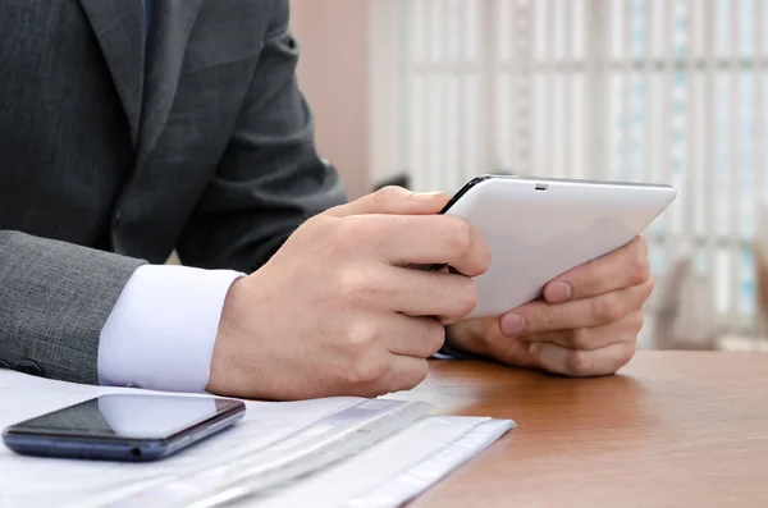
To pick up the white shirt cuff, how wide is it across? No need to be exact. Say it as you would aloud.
Eight centimetres
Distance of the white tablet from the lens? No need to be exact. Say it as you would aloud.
Eighty-nine centimetres
